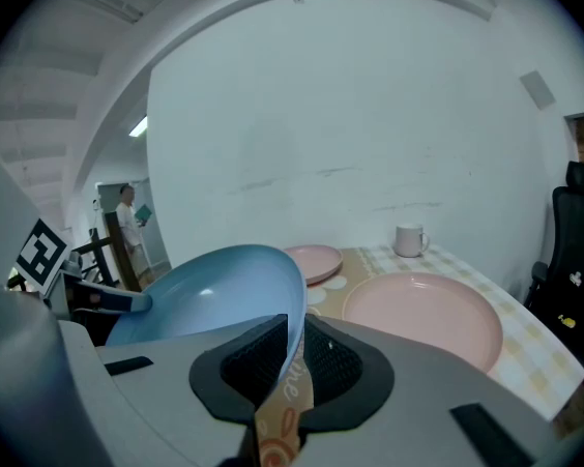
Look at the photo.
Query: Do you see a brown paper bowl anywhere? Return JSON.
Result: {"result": false}
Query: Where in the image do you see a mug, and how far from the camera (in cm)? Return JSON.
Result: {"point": [408, 240], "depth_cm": 39}
